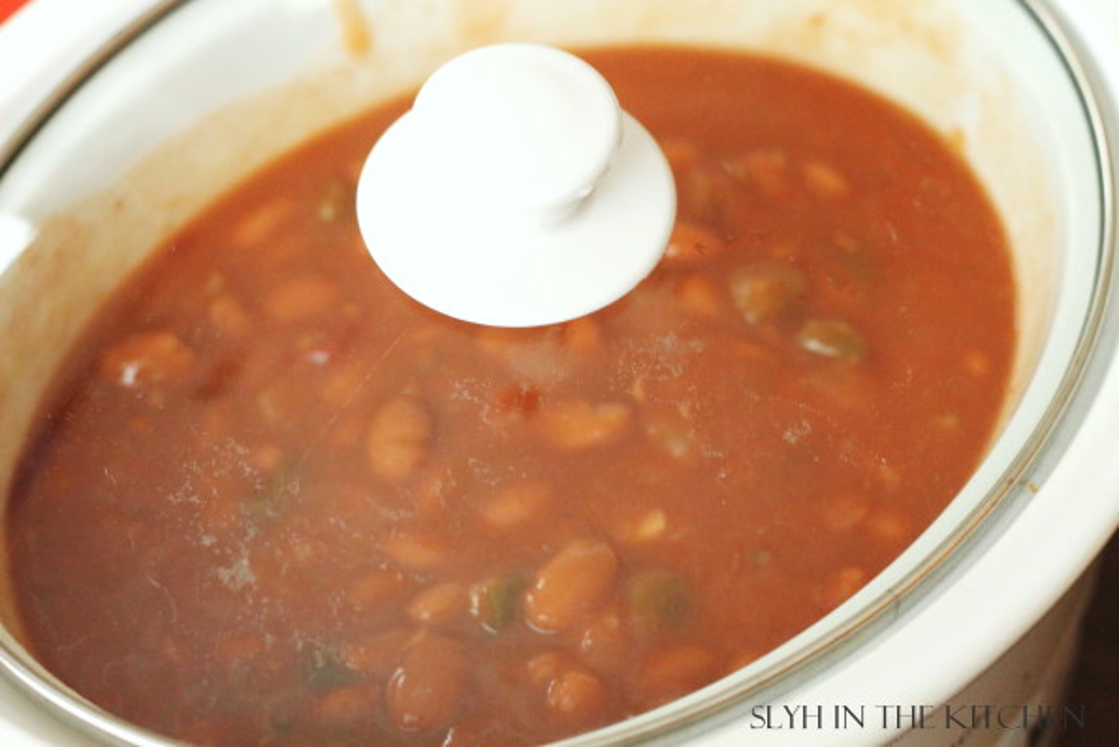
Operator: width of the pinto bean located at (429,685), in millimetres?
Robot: 12 mm.
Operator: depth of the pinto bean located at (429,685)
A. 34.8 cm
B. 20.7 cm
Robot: A
